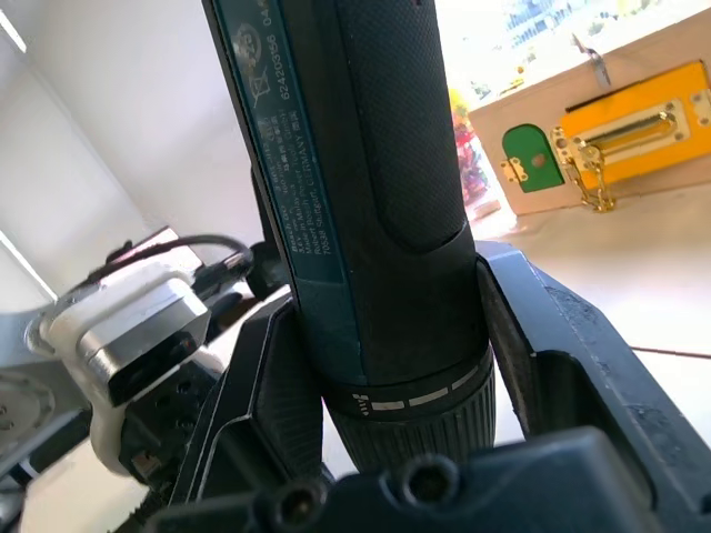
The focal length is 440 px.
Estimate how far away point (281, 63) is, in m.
0.062
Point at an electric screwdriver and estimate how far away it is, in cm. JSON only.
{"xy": [337, 83], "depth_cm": 6.2}
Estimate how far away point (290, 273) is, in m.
0.079
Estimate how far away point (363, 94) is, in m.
0.063
